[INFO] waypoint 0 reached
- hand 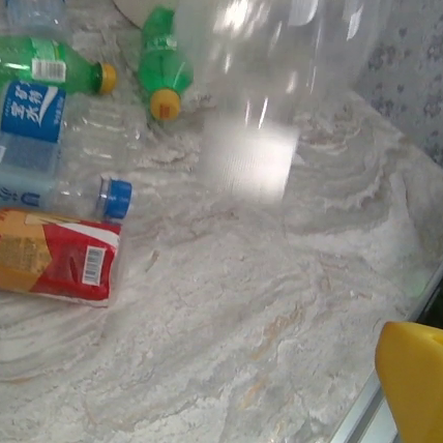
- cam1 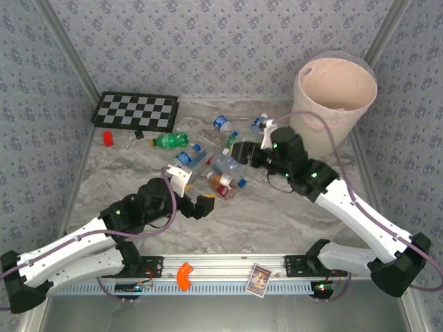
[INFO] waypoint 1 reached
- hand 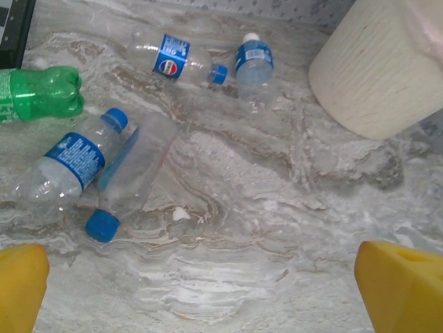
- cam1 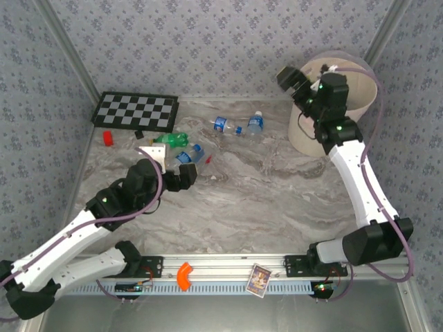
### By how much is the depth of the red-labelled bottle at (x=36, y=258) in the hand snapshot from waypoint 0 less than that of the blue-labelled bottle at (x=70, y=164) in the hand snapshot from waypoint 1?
4.5cm

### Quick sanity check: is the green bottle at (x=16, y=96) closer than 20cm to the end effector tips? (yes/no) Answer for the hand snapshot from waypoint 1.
no

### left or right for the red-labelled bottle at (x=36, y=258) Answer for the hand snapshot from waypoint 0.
left

